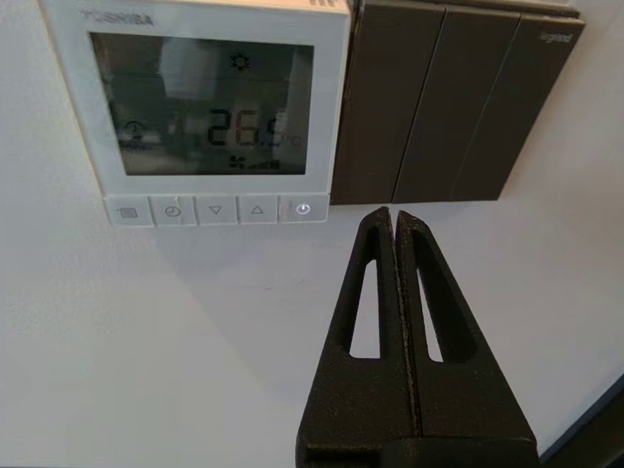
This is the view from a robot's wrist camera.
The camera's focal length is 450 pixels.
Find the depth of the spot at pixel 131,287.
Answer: 9.1 inches
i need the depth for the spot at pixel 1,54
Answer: 6.0 inches
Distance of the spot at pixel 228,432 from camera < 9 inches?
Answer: no
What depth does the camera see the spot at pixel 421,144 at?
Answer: 7.0 inches
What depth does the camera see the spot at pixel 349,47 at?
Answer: 5.8 inches
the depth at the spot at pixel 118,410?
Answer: 12.2 inches
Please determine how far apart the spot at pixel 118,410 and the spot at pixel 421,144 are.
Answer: 10.5 inches
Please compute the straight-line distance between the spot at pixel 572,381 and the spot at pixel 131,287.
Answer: 15.3 inches
